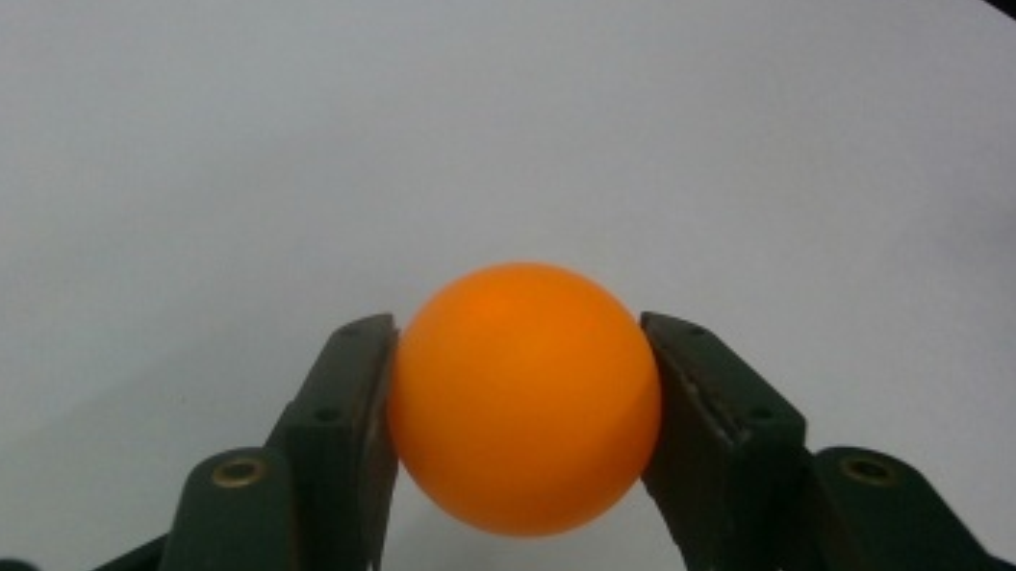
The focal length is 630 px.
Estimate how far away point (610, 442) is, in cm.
7.6
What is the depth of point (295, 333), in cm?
17.6
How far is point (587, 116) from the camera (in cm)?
24.8
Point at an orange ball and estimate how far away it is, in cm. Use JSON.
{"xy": [526, 379], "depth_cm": 7.1}
